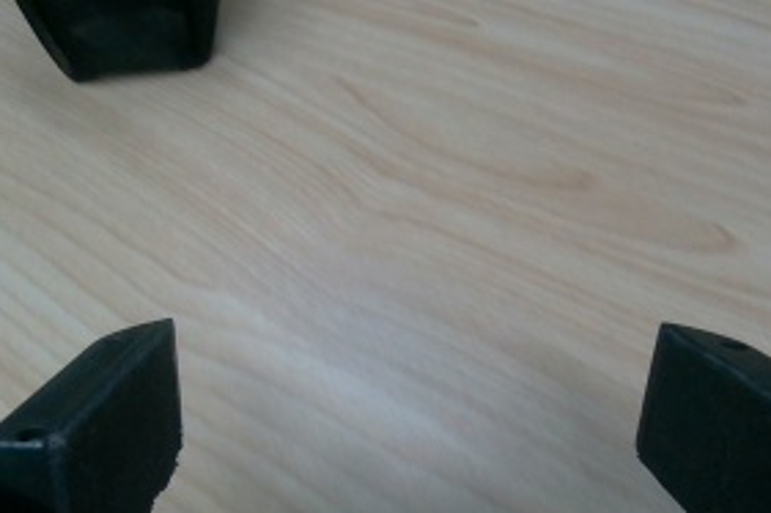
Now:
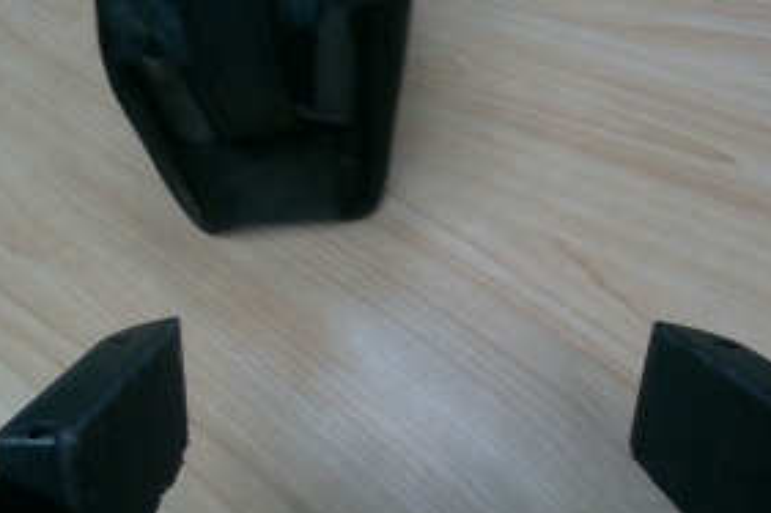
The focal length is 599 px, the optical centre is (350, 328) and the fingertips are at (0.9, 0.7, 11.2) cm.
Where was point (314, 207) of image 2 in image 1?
[158, 58]
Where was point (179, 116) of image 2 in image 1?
out of view
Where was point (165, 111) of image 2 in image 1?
out of view
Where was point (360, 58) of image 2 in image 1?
out of view
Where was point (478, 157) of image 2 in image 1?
[288, 22]
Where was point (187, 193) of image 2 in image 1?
[55, 45]
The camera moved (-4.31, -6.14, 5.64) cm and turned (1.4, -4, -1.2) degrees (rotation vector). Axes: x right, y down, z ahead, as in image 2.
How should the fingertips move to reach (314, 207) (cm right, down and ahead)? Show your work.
Match in image 1: (158, 58)
Lens distortion: small
With the camera's turn undone = (158, 58) rotated by (-1.4, 4, 1.2) degrees = (210, 77)
Shift in y = 77 − 207 = -130 px
Pixels from centre = 77 − 328 = -251 px
Depth = (focal length × move down − pixels from centre × move ahead) / shift = (599 × (-6.14) − (-251) × 5.64) / (-130) = (-3677.86 − (-1415.64)) / (-130) = -2262.22 / (-130) = 17.4 cm
Right of the camera = (x − centre x) × depth / focal length = (314 − 350) × 17.4 / 599 = -1.0 cm
Down from the camera = (y − centre y) × depth / focal length = (207 − 328) × 17.4 / 599 = -3.5 cm
From the fingertips = (right, down, depth) − fingertips = (-1.0, -3.5, 17.4) − (0.9, 0.7, 11.2) = (-1.9, -4.2, 6.2) cm
Between the fingers? no
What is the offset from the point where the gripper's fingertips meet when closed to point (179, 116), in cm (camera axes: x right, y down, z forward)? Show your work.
Match in image 1: out of view, so can't triangulate
Depth ≈ 14.4 cm
Right of the camera = (x − centre x) × depth / focal length = (179 − 350) × 14.4 / 599 = -4.1 cm
Down from the camera = (y − centre y) × depth / focal length = (116 − 328) × 14.4 / 599 = -5.1 cm
From the fingertips = (right, down, depth) − fingertips = (-4.1, -5.1, 14.4) − (0.9, 0.7, 11.2) = (-5.0, -5.8, 3.2) cm
Between the fingers? no
